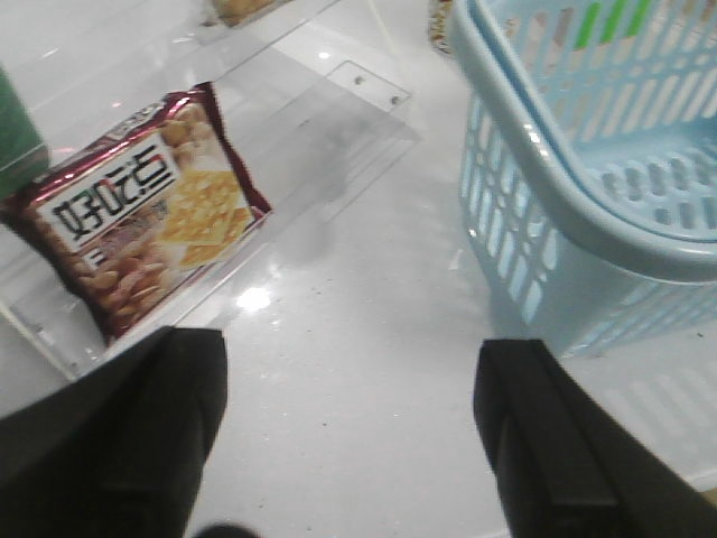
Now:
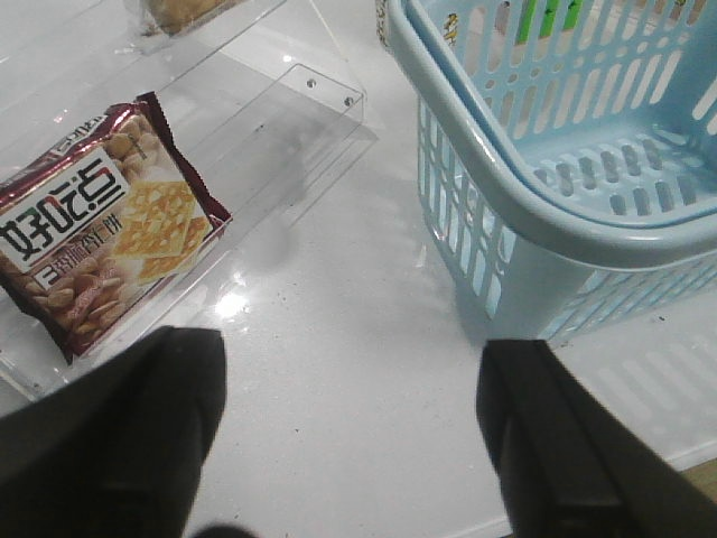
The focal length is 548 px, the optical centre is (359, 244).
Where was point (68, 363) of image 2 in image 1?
[106, 345]
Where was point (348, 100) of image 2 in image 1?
[395, 99]
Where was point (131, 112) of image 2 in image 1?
[189, 100]
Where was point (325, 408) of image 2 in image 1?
[355, 404]
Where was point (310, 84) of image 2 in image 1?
[358, 82]
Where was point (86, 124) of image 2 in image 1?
[144, 111]
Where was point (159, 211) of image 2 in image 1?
[205, 199]
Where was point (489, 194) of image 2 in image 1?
[542, 197]
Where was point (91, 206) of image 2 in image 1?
[142, 191]
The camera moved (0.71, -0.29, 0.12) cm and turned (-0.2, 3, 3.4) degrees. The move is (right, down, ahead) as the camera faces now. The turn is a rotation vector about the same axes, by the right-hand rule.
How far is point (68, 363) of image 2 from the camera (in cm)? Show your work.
In image 1: (106, 345)
Lens distortion: small
With the camera's turn undone = (106, 345) rotated by (0.2, -3, -3.4) degrees = (77, 362)
Parallax in x = 77 - 68 = 9 px, too small to triangulate
Depth ≈ 37.0 cm
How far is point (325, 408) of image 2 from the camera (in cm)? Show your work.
In image 1: (355, 404)
Lens distortion: small
With the camera's turn undone = (355, 404) rotated by (0.2, -3, -3.4) degrees = (336, 403)
Parallax in x = 336 - 325 = 11 px
Pixels from centre = 336 - 359 = -23 px
Depth = (focal length * move right - pixels from centre * move ahead) / parallax = (548 * 0.71 - (-23) * 0.12) / 11 = (389.08 - (-2.76)) / 11 = 391.84 / 11 = 35.6 cm
